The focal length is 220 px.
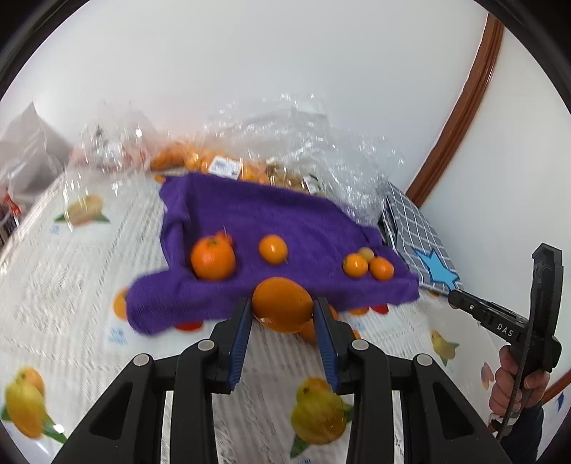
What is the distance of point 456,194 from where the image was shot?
1.774 feet

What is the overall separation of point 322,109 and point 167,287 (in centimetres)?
49.2

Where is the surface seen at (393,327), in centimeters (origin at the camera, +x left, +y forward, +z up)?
(-14.7, 25.2, -10.7)

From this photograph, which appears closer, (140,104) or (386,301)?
(386,301)

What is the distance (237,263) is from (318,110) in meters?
0.414

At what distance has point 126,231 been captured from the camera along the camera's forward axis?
0.676ft

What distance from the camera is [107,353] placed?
0.362 feet

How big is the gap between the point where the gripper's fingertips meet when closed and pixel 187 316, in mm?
82

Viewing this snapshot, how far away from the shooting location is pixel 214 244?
19.3cm

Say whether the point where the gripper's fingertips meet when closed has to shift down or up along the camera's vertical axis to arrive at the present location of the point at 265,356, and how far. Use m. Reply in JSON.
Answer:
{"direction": "down", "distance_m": 0.058}

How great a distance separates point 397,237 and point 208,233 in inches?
14.48

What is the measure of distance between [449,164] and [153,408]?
2.846 ft

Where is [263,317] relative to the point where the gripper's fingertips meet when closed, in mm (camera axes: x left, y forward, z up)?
(10, -18, -3)

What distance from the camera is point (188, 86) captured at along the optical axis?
32.4 centimetres

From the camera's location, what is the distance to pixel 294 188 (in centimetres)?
41.5

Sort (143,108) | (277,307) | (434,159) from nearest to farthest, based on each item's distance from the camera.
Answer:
(277,307) → (143,108) → (434,159)

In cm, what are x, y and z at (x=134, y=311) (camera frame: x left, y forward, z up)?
(11.1, 13.1, -4.7)

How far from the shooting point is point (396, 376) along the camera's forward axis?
0.203 feet

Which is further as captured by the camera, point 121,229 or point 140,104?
point 140,104

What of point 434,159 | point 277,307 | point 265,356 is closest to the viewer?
point 277,307

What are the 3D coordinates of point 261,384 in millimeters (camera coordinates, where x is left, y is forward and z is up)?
(17, 148, -108)

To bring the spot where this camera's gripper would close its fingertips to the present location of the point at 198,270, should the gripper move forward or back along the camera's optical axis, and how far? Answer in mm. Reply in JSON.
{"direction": "forward", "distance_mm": 54}

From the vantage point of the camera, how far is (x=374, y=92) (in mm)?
419

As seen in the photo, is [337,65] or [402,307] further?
[337,65]

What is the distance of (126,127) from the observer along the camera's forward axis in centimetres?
24.1

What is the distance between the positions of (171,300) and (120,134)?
29.0cm

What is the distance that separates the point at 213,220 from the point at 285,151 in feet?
0.808
